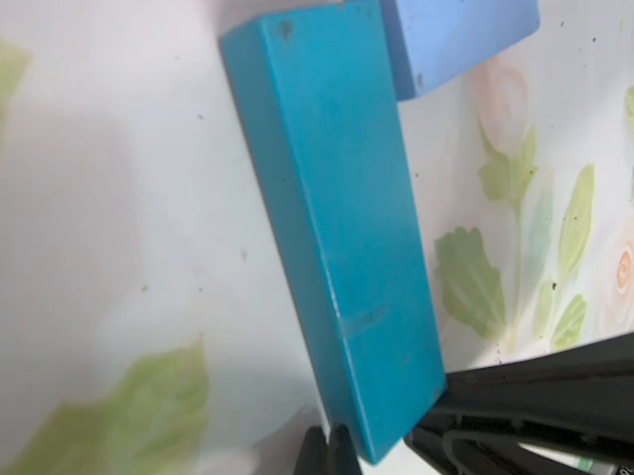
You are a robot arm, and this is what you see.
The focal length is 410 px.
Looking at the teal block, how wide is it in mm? I'd put it at 32mm.
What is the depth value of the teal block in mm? The teal block sits about 80mm away.
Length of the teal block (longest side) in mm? I'd guess 90mm.
